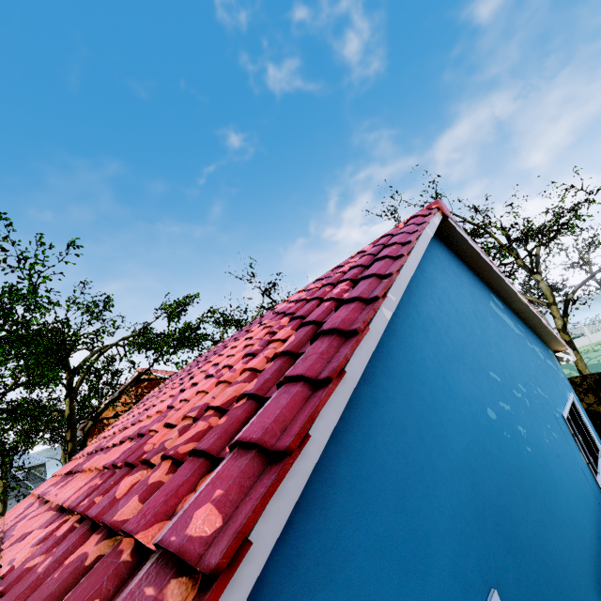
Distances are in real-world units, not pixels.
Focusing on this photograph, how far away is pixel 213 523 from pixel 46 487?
7.91 m

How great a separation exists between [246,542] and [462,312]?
14.5 ft

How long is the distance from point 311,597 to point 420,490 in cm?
120

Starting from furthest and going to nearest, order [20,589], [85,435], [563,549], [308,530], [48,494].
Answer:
[85,435] > [48,494] > [563,549] > [20,589] > [308,530]

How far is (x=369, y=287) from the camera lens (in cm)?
268

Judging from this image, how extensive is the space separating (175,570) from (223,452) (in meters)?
0.73

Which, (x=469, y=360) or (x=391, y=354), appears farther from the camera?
(x=469, y=360)

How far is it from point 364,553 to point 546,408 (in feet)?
17.8

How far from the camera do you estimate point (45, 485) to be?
22.4 feet

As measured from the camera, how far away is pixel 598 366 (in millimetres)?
23719

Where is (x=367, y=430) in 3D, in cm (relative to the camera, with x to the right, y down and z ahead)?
(49, 95, 219)

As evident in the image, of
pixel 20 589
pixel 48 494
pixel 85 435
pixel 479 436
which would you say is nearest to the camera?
pixel 20 589

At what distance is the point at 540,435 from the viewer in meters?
4.59

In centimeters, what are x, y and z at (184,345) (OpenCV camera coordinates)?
(-604, 232, 1564)

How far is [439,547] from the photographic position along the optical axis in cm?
218

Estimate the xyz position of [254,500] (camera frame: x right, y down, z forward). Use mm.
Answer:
(-185, 799, 1198)

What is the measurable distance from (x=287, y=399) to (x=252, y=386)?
67cm

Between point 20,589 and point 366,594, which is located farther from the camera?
point 20,589

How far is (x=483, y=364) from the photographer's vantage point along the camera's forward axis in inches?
166

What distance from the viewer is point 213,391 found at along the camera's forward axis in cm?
322

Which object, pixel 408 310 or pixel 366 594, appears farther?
pixel 408 310

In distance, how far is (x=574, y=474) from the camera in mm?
4879

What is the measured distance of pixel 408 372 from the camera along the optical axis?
2.88 metres
